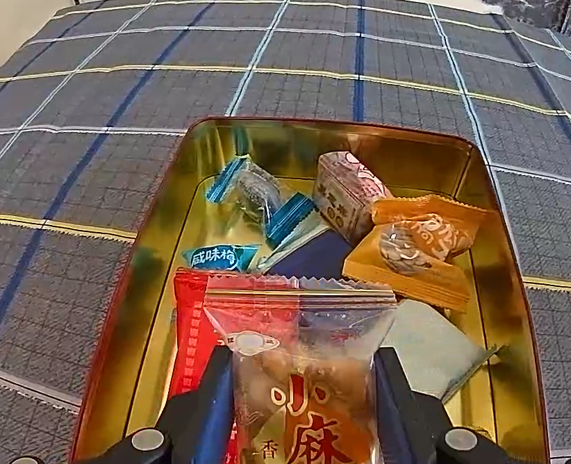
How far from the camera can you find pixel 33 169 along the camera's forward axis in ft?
1.00

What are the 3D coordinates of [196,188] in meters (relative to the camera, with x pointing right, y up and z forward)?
(-0.056, 0.027, 0.263)

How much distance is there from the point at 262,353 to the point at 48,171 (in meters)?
0.28

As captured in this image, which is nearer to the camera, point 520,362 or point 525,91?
point 520,362

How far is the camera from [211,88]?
373 mm

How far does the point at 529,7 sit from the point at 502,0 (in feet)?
0.19

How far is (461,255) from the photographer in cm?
23.1

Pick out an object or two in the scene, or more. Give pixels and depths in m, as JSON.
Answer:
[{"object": "gold tin", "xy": [487, 276], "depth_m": 0.207}, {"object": "red packet", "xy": [190, 326], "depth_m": 0.180}, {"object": "orange packet", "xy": [416, 249], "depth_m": 0.208}]

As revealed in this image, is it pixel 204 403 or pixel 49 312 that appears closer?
pixel 204 403

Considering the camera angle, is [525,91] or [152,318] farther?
[525,91]

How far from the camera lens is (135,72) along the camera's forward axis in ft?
1.32

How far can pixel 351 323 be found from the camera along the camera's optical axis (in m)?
0.11

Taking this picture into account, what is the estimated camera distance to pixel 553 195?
28.2 cm

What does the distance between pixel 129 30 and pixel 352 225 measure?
1.424ft

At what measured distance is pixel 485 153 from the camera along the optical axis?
1.021 ft

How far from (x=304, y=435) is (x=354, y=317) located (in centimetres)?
3.5

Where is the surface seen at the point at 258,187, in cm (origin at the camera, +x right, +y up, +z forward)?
(-1.6, 2.6, 24.7)

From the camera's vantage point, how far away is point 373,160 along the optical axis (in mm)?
265
